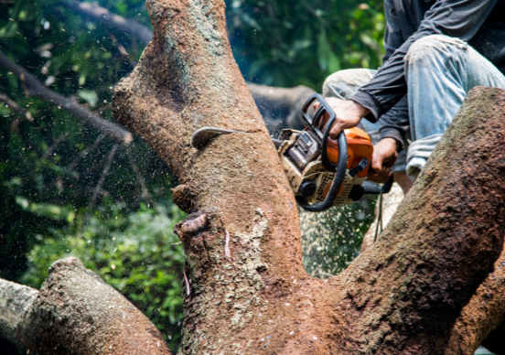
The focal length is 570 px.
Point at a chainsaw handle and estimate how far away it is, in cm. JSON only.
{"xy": [336, 179], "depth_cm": 180.2}
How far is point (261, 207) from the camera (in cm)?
164.0
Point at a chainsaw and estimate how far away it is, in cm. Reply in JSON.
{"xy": [319, 160], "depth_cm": 185.9}
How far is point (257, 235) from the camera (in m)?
1.588
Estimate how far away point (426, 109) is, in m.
1.743
